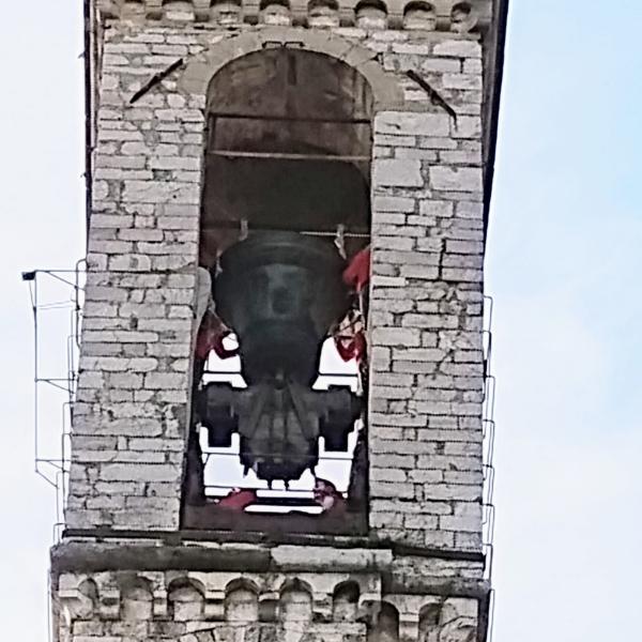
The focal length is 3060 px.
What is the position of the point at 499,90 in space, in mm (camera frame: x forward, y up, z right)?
(20359, 1535, 1186)

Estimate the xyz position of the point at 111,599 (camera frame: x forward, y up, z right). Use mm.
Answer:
(16578, -1511, -1134)

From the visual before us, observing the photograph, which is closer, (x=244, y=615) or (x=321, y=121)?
(x=244, y=615)

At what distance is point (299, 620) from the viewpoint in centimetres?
1658

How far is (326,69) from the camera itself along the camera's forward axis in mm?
19672

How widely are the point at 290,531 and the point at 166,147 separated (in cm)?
289

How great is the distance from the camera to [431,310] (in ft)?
59.2

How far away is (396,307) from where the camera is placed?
18062 millimetres

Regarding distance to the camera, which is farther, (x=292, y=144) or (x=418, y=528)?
(x=292, y=144)

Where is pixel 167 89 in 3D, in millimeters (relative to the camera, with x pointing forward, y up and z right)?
(19156, 1451, -962)

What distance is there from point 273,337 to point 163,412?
1.63 metres

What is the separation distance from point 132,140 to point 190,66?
2.47ft

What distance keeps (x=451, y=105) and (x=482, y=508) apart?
122 inches

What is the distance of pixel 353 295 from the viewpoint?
19.3 meters

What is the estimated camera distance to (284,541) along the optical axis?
16.8 m

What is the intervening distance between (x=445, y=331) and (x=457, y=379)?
350 mm

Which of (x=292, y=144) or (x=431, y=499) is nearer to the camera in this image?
(x=431, y=499)

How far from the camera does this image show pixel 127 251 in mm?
18281

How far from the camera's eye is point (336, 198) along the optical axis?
20234mm

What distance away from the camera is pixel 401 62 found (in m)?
19.4

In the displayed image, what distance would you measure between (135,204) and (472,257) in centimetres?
207
